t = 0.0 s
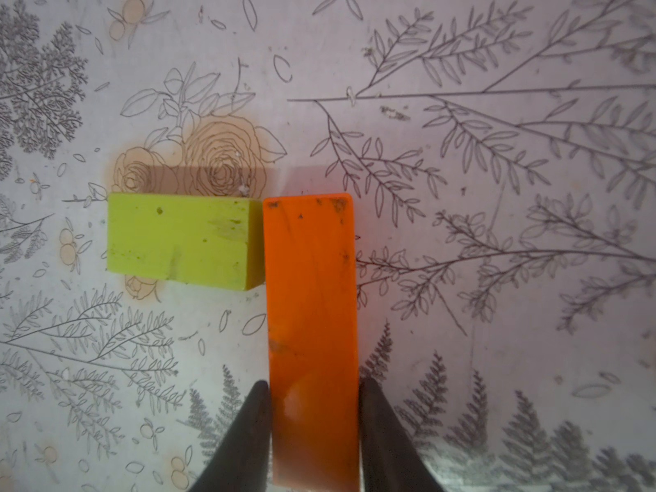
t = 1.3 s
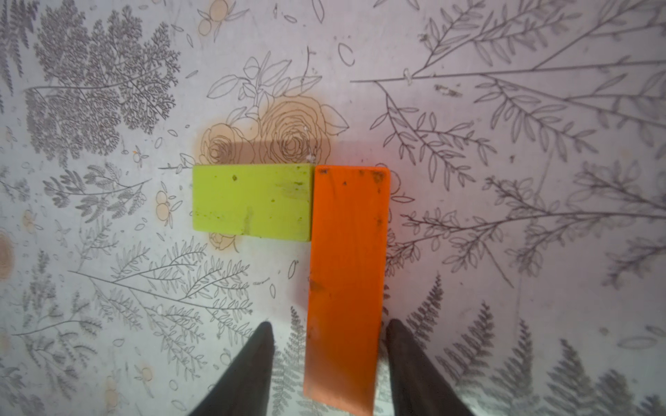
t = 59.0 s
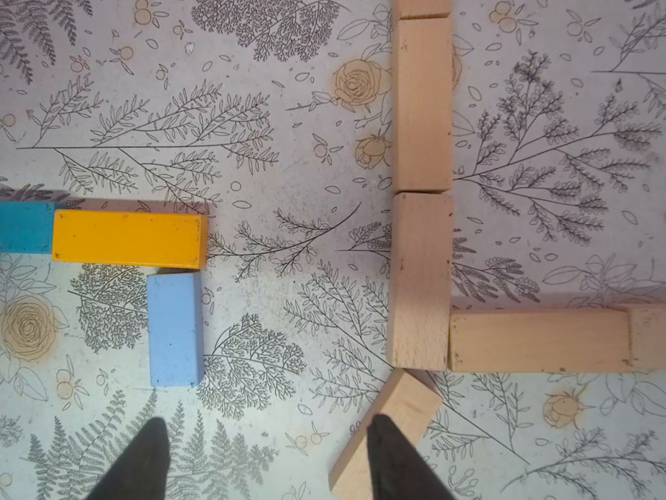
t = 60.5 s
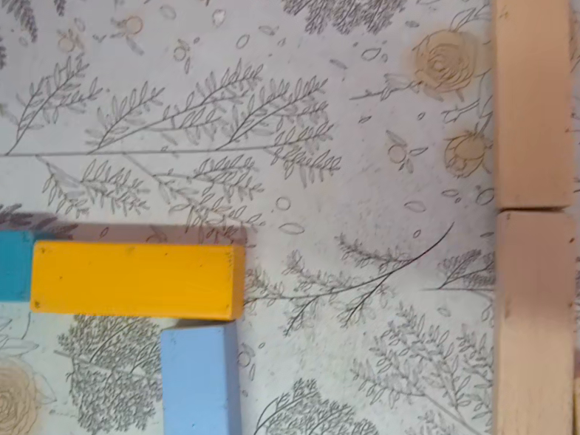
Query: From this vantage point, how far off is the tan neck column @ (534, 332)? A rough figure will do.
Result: Looks like 7 in.
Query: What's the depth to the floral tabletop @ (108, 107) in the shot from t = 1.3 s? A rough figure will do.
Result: The camera is 6 in from the floral tabletop @ (108, 107) in the shot from t = 1.3 s.
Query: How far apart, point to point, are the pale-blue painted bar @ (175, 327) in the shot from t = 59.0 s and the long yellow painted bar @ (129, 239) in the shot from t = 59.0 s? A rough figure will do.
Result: Estimated: 2 in.
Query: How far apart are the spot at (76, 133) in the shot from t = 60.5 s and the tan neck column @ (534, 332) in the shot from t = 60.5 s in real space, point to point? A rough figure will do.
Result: Just about 9 in.
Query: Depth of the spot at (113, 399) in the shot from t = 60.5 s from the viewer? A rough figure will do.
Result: 10 in from the camera.
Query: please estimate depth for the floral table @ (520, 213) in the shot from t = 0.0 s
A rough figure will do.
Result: 3 in, roughly.
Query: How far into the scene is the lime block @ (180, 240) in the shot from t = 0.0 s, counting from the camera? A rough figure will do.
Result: It's about 4 in away.
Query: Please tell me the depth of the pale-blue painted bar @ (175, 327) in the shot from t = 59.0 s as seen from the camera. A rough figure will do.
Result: The camera is 8 in from the pale-blue painted bar @ (175, 327) in the shot from t = 59.0 s.
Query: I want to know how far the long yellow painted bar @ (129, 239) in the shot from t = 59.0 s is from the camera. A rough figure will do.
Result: About 8 in.
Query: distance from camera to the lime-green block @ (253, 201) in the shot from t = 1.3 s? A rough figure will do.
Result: It's roughly 4 in from the lens.
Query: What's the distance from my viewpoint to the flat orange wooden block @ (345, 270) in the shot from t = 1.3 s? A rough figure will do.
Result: Close to 3 in.
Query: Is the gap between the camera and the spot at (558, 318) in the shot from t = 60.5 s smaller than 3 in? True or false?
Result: False.
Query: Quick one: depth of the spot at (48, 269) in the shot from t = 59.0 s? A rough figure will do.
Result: It's roughly 8 in from the lens.
